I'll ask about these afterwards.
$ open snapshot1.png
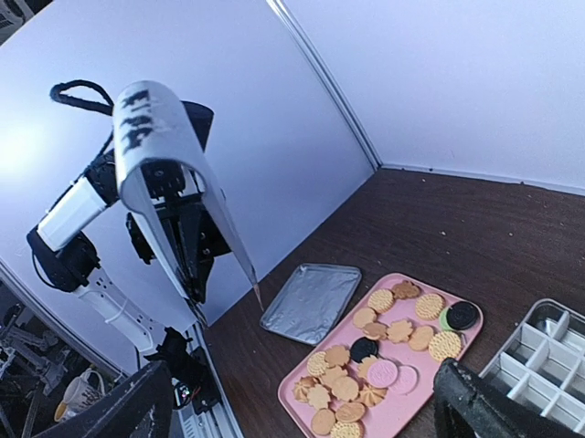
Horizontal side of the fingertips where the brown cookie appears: right
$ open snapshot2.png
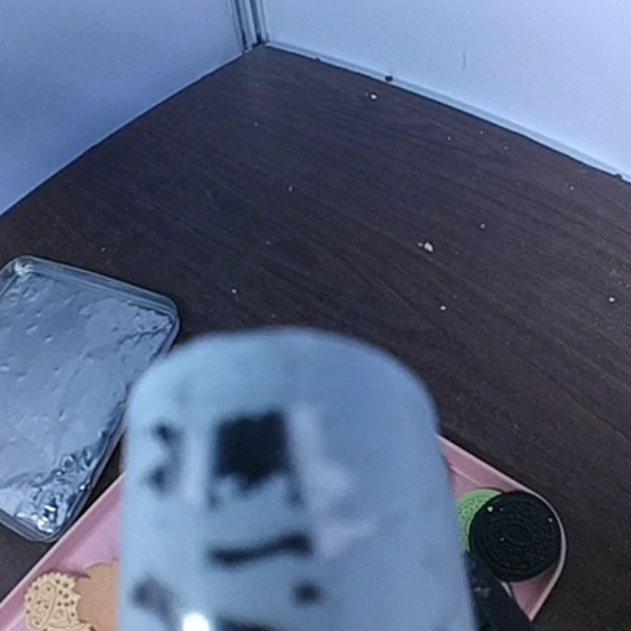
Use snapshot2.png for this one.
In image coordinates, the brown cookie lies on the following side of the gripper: left.
